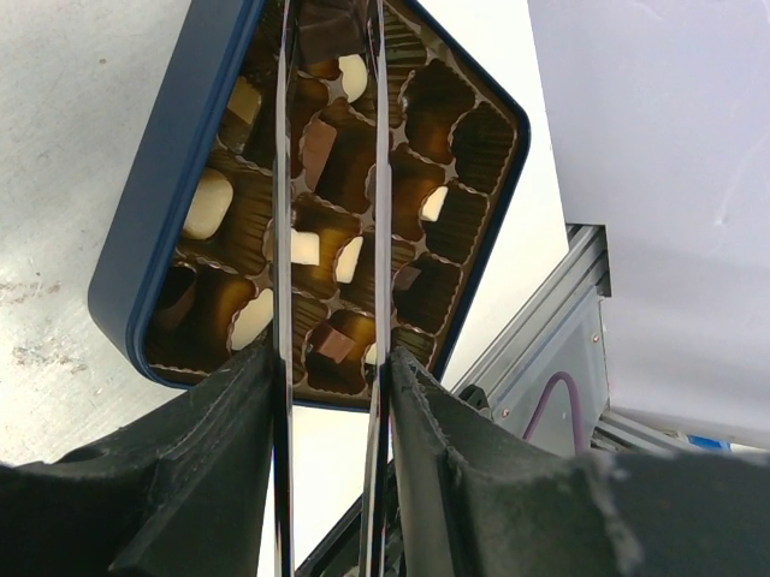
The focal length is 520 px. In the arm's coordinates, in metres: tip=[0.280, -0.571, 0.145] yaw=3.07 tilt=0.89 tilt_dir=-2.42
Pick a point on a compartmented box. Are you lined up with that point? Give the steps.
Compartmented box: pixel (181, 285)
Spot straight below the gripper: (178, 280)
Gap right in the picture ≈ 0.001 m
Gap up in the picture ≈ -0.003 m
Picture right, in the arm's axes = (cos(yaw), sin(yaw)) = (cos(3.07), sin(3.07)) = (-0.997, 0.072)
Picture up, in the arm's axes = (-sin(yaw), cos(yaw)) = (-0.072, -0.997)
Move = gap right × picture right + gap up × picture up = 0.001 × (-0.997, 0.072) + (-0.003) × (-0.072, -0.997) = (-0.001, 0.003) m
New position = tip + move = (0.280, -0.571) + (-0.001, 0.003) = (0.279, -0.568) m
Length of the move = √((-0.001)² + 0.003²) = 0.003 m
Lined up (within 0.02 m)? 0.003 < 0.02, so yes
